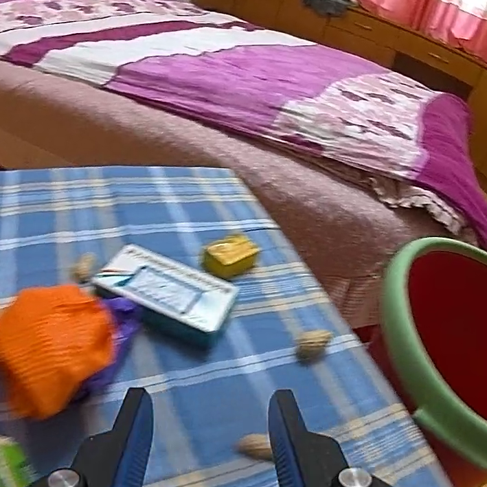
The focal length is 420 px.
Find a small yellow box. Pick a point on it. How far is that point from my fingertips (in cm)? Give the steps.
Where the fingertips would meet: pixel (216, 402), depth ≈ 13.1 cm
Small yellow box: pixel (232, 255), depth ≈ 33.1 cm
Forward = object depth − fingertip depth = 33.1 − 13.1 = 20.0 cm
Right of the fingertips ≈ 1.3 cm
Down from the fingertips ≈ -6.3 cm
Distance = √(forward² + right² + down²) = √(20.0² + 1.3² + (-6.3)²) = 21.0 cm
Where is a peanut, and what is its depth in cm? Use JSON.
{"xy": [257, 446], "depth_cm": 22.2}
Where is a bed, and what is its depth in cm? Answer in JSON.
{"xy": [222, 79], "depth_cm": 87.4}
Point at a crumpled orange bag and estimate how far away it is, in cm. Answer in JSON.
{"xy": [53, 347], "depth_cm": 18.5}
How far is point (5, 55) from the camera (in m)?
1.029
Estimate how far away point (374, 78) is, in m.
1.447
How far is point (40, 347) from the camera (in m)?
0.184
